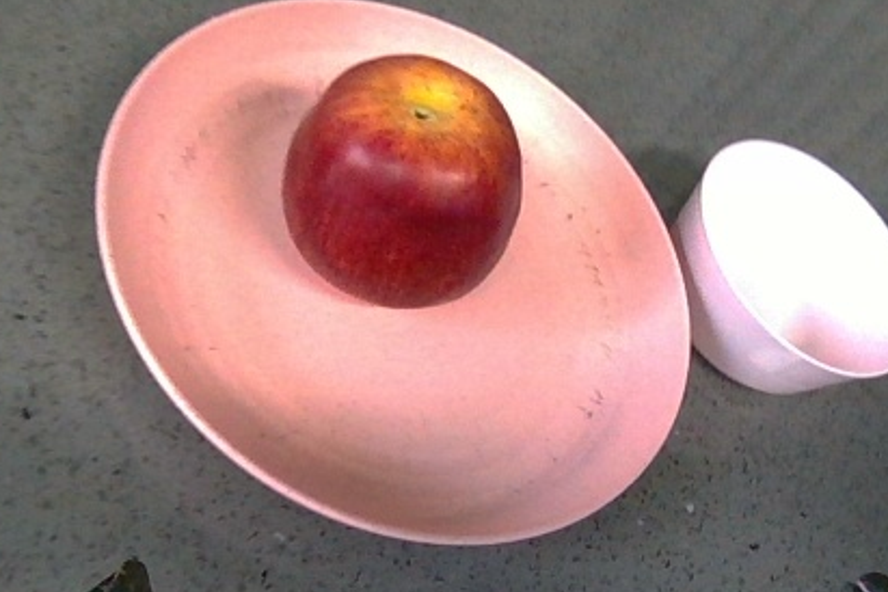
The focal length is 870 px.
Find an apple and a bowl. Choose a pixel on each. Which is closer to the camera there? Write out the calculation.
Apple: pixel (405, 158), depth ≈ 26.0 cm
Bowl: pixel (798, 277), depth ≈ 41.1 cm
Comparison: 26.0 < 41.1
Closer to the camera: apple
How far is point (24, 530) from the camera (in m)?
0.237
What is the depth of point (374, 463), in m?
0.286
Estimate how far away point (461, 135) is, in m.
0.266
